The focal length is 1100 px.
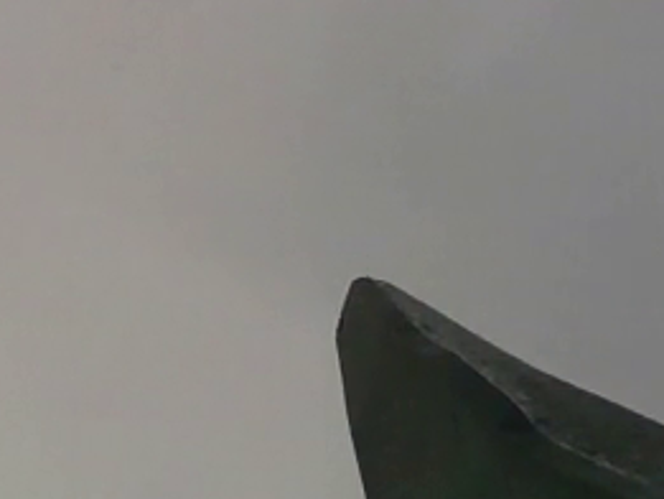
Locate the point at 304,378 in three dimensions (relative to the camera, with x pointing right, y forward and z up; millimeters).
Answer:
(-9, 294, -33)

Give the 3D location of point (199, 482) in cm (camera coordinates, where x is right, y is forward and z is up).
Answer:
(-3.5, 28.7, -6.0)

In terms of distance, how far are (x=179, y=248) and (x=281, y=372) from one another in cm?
4.3

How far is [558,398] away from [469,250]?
0.194m

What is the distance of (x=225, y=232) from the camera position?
0.301m

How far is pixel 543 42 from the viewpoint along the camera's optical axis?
316mm

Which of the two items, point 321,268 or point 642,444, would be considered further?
point 321,268

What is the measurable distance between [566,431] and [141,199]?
216 millimetres

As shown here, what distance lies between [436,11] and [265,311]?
0.319 ft

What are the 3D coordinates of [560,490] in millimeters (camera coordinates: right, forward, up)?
(17, 92, -18)

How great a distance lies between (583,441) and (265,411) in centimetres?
19.9

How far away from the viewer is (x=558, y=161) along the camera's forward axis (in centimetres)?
30.9

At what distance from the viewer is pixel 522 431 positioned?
10.0cm

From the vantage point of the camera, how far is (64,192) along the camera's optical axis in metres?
0.301

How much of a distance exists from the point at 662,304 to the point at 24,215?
0.551 ft

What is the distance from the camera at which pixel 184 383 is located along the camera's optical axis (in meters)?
0.292

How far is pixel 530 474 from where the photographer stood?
3.82 inches

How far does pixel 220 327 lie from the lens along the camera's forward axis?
11.64 inches

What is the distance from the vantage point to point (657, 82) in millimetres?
315
